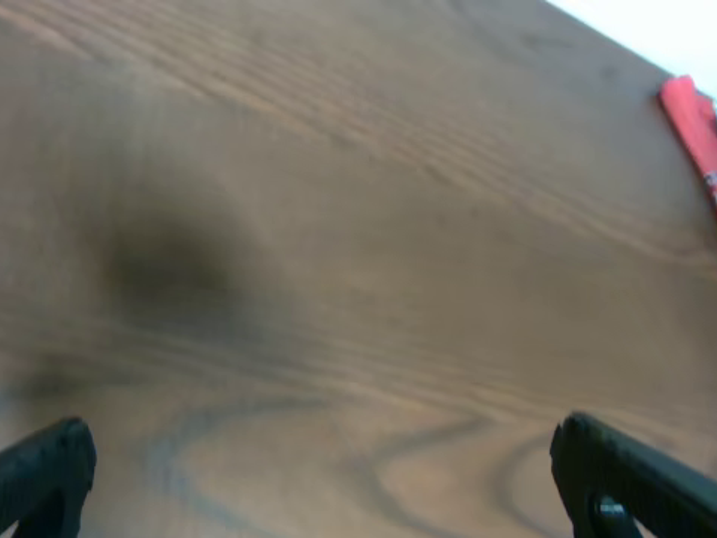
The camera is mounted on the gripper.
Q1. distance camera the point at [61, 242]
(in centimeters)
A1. approx. 23.1 centimetres

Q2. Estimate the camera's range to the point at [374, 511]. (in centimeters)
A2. approx. 25.9 centimetres

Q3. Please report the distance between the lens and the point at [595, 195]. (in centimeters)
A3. approx. 50.2 centimetres

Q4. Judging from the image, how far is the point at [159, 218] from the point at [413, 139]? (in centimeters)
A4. approx. 21.8 centimetres

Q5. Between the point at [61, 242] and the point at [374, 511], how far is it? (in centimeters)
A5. approx. 21.4 centimetres

